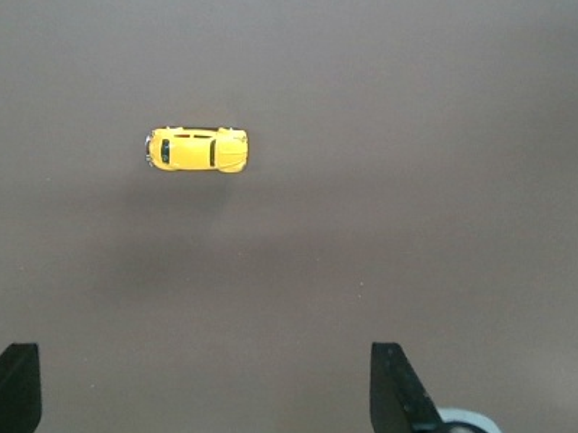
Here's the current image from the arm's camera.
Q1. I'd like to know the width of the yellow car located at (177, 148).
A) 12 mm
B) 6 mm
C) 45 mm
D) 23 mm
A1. C) 45 mm

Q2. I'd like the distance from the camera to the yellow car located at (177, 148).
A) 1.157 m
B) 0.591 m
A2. B) 0.591 m

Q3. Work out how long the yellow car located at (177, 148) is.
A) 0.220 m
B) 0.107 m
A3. B) 0.107 m

